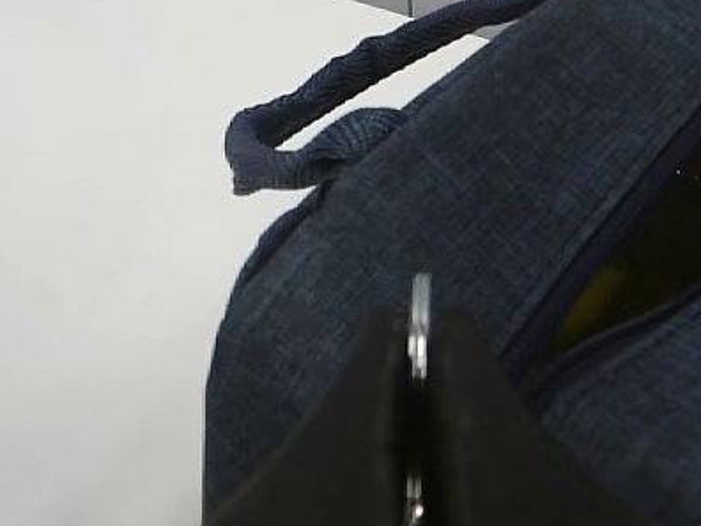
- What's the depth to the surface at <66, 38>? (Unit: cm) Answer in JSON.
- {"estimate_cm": 66.5}
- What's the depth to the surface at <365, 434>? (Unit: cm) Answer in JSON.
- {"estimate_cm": 8.8}
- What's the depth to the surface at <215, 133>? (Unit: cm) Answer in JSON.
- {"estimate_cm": 55.2}
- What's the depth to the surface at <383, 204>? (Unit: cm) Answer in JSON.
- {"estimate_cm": 15.1}
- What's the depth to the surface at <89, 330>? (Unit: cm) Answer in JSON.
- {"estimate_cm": 44.7}
